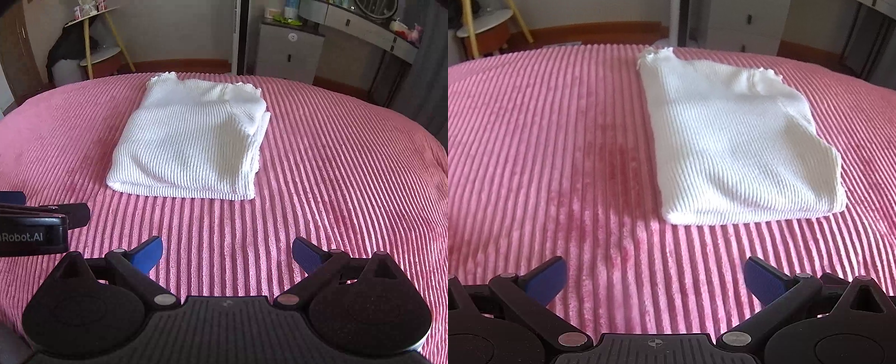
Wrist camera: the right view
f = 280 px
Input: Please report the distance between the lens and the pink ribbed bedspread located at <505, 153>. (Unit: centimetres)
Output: Approx. 30.7 centimetres.
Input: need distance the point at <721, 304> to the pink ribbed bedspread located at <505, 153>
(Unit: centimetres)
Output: Approx. 30.3 centimetres.
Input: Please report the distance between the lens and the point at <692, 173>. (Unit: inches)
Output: Approx. 9.7 inches.
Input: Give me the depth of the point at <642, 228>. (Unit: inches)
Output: Approx. 10.3 inches.
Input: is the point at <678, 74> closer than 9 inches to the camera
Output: No.
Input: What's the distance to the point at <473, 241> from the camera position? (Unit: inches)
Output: Approx. 9.4 inches.
